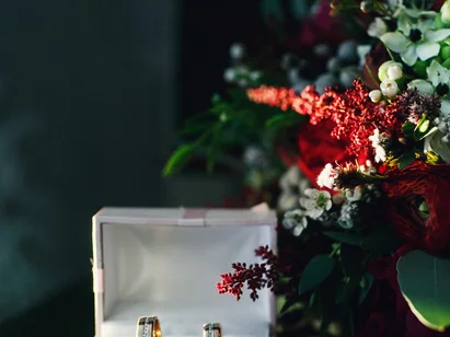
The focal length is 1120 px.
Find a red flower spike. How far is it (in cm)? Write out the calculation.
Location: (339, 112)
Edges: (249, 90), (401, 128)
Span in the image = √((401 - 249)² + (128 - 90)²) = 157 px
True span ≈ 6.9 cm
Depth = focal length · true span / span in the image = 1120 · 6.9 / 157 = 49.2 cm
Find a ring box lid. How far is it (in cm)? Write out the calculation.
Location: (177, 268)
Edges: (94, 270), (274, 248)
Span in the image = √((274 - 94)² + (270 - 248)²) = 181 px
True span ≈ 8.7 cm
Depth = focal length · true span / span in the image = 1120 · 8.7 / 181 = 53.8 cm
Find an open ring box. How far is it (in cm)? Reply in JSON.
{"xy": [181, 304], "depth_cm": 54.7}
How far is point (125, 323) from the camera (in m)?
0.522
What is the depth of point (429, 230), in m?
0.460
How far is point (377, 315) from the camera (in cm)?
51.5
